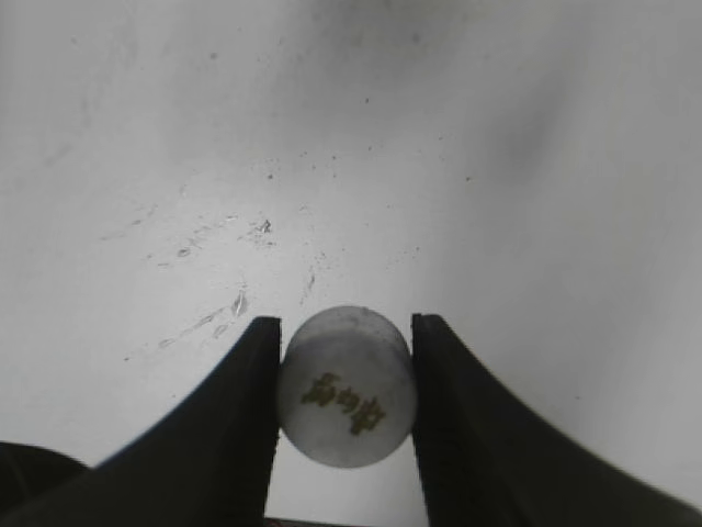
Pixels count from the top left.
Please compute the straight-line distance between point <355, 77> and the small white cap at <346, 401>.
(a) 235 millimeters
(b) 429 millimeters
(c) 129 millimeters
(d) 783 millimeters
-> (c) 129 millimeters
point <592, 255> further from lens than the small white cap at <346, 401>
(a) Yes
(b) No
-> (a) Yes
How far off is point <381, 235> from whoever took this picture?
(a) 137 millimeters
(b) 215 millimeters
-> (b) 215 millimeters
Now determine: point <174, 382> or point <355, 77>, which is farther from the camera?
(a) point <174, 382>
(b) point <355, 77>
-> (a) point <174, 382>
